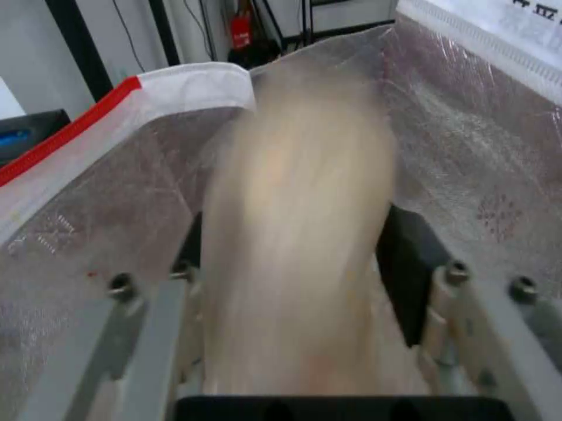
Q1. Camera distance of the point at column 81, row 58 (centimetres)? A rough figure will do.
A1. 68 cm.

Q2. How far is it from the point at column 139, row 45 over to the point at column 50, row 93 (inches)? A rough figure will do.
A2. 17 in.

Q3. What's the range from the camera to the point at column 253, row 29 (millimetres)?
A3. 2482 mm.

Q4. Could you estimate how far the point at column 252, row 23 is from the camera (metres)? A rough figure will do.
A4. 2.47 m.

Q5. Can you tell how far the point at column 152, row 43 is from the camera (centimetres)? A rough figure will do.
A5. 114 cm.

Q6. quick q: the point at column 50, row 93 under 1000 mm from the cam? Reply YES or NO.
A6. YES.

